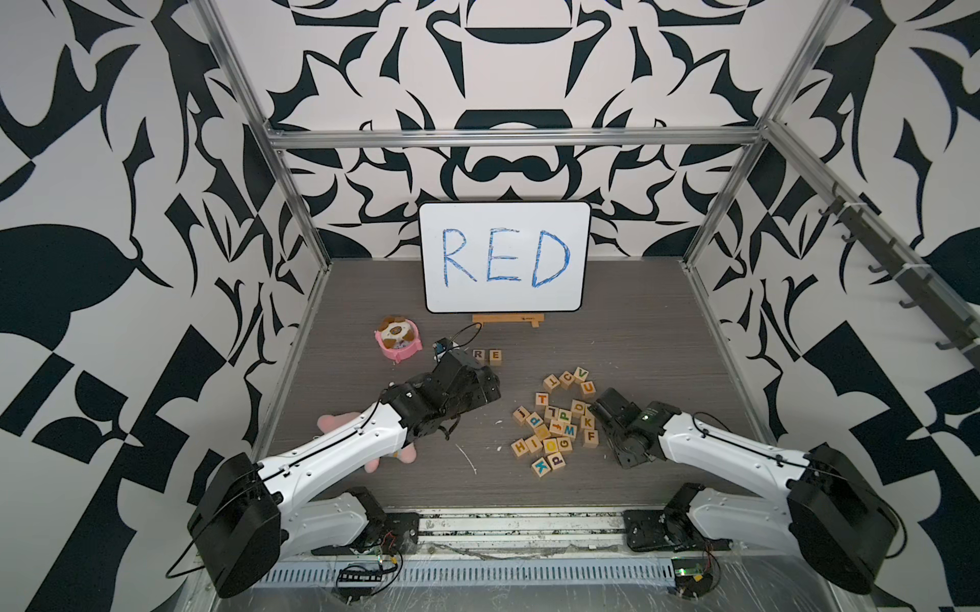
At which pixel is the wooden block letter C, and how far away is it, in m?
(567, 379), 0.938 m
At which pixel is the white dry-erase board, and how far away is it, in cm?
(476, 256), 97.1 cm
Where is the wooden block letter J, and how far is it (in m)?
(522, 413), 0.886 m
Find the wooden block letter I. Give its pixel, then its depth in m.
(534, 444), 0.842 m
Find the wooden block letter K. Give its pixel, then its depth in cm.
(541, 466), 81.1 cm
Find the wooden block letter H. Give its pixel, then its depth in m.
(519, 446), 0.840 m
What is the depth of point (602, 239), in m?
1.205
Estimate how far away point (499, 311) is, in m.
1.037
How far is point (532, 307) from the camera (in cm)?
102.3
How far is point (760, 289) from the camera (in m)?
0.958
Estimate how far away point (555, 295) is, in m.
1.013
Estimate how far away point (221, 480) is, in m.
0.426
